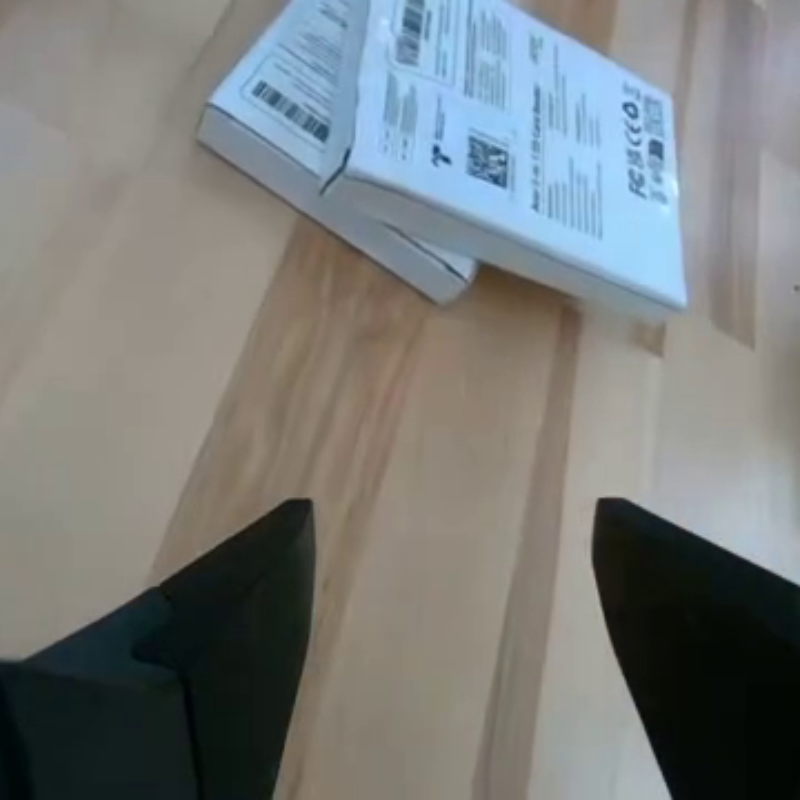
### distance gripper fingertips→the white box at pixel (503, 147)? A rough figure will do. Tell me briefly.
The distance separating the white box at pixel (503, 147) from the fingertips is 0.13 m.

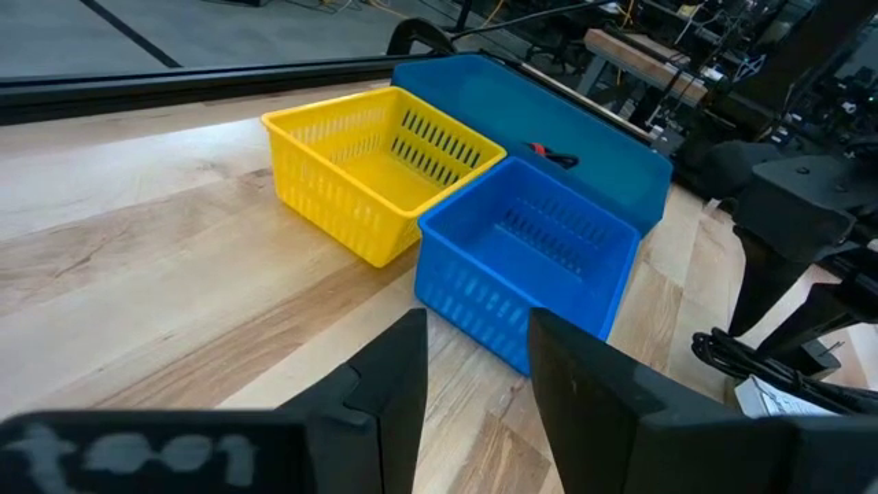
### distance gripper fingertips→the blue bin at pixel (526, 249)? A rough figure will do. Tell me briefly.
The distance separating the blue bin at pixel (526, 249) from the fingertips is 0.25 m.

